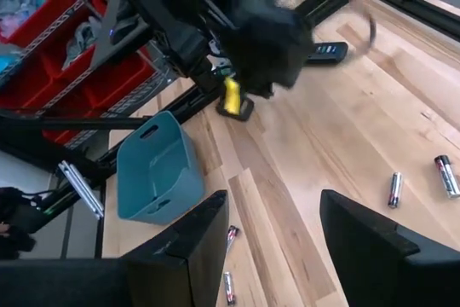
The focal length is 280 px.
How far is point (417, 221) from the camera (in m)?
0.313
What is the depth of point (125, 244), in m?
0.540
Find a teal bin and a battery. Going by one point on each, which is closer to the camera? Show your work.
Teal bin: pixel (158, 174), depth ≈ 59.3 cm
Battery: pixel (443, 163), depth ≈ 32.0 cm
Compare the depths: 32.0 < 59.3
Answer: battery
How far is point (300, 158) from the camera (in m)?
0.436
